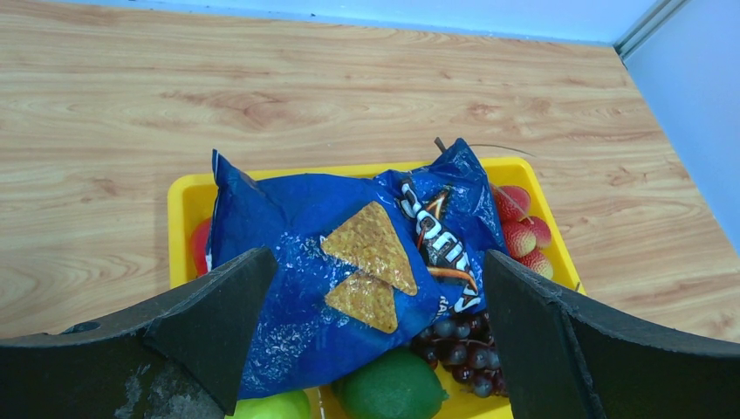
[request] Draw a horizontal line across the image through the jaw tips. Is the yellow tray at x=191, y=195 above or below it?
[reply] above
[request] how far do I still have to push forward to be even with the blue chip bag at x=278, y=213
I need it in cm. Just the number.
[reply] 8.2
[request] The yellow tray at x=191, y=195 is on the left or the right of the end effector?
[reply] left
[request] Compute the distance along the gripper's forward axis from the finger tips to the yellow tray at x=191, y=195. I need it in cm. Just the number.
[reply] 12.9
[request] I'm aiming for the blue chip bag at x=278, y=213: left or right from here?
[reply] left
